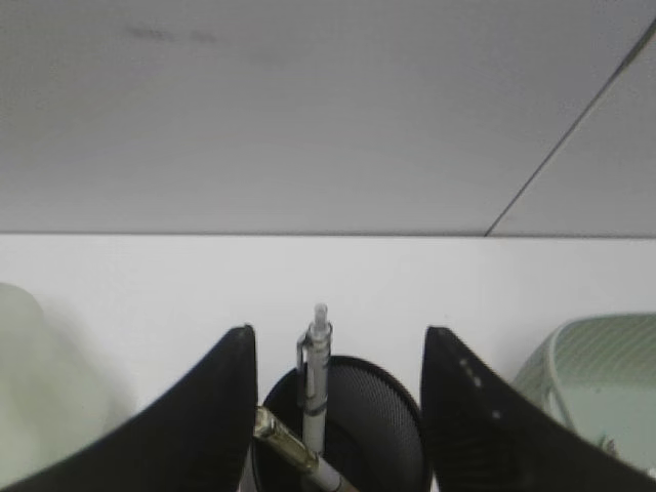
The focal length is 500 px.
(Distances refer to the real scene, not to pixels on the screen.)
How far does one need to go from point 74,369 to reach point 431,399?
21.8 centimetres

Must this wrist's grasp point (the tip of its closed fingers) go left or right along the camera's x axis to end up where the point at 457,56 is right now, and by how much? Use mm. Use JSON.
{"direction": "right", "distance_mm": 67}

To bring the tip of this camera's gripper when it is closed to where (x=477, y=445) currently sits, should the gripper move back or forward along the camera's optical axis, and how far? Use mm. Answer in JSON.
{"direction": "back", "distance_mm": 39}

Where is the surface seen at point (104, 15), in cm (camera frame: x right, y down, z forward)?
(-10.1, -9.6, 22.9)

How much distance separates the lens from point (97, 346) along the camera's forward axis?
0.317m

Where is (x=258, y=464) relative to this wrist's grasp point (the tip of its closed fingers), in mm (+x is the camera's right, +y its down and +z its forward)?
(-32, 64, 92)

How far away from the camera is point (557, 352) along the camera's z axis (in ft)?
1.054

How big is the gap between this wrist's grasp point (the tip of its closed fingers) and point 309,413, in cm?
12.6

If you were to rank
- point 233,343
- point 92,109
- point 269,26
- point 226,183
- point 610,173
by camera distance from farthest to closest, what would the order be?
point 610,173 → point 226,183 → point 92,109 → point 269,26 → point 233,343

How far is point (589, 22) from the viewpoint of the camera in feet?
0.874

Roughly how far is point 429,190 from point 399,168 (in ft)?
0.125

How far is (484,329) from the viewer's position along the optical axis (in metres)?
0.378

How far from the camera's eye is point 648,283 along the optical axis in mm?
436

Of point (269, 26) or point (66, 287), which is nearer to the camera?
point (269, 26)

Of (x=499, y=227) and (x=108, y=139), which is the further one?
(x=499, y=227)

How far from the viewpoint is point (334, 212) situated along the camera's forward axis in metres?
0.375

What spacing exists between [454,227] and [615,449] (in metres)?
0.188

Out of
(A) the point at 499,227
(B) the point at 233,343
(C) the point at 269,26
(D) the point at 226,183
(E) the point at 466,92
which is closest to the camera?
(B) the point at 233,343

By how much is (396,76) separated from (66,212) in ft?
0.758

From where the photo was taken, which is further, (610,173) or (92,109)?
(610,173)

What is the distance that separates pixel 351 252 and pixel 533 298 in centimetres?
15.0

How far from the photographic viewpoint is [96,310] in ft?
1.080

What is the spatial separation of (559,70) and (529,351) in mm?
201

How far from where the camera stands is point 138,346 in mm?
322

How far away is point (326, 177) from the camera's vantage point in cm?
34.2

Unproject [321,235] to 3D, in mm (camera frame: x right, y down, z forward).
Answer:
(-5, 5, 397)

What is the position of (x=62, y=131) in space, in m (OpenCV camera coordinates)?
(-0.147, -0.053, 0.281)
